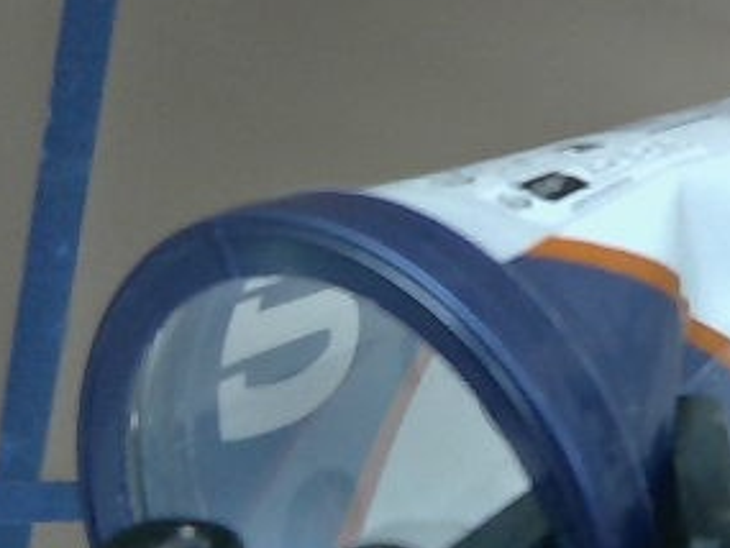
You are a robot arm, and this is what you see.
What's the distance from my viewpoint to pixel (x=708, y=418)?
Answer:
0.146m
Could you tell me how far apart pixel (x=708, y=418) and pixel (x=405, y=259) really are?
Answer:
0.045m
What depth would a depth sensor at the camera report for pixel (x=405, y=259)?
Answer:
0.131m
